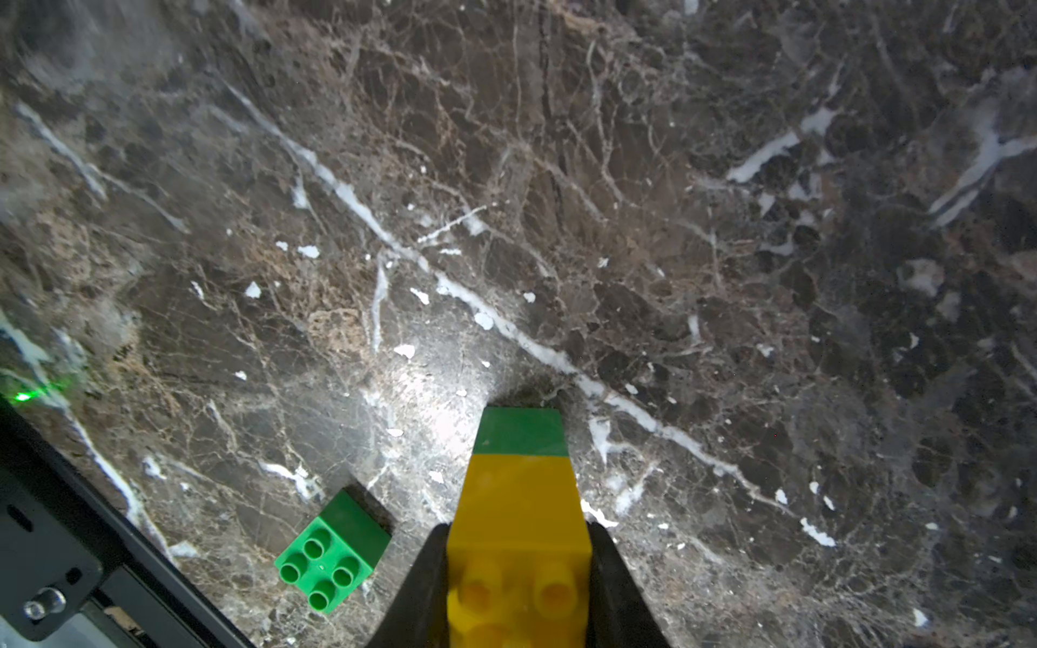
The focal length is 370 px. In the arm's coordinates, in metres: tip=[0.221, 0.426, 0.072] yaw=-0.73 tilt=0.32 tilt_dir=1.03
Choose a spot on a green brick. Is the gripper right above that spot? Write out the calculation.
Green brick: at (343, 541)
Where the gripper would land: (516, 541)
Offset right in the picture ~ -0.074 m
Offset up in the picture ~ -0.038 m
Picture right, in the arm's axes = (cos(yaw), sin(yaw)) = (cos(-0.73), sin(-0.73)) = (0.745, -0.667)
Picture up, in the arm's axes = (-sin(yaw), cos(yaw)) = (0.667, 0.745)
Move = offset right * picture right + offset up * picture up = -0.074 * (0.745, -0.667) + (-0.038) * (0.667, 0.745) = (-0.080, 0.021) m
Goal = tip + move = (0.221, 0.426) + (-0.080, 0.021) = (0.141, 0.447) m
Length of the move = sqrt((-0.080)**2 + 0.021**2) = 0.083 m
Lined up (within 0.02 m)? 0.083 >= 0.02, so no
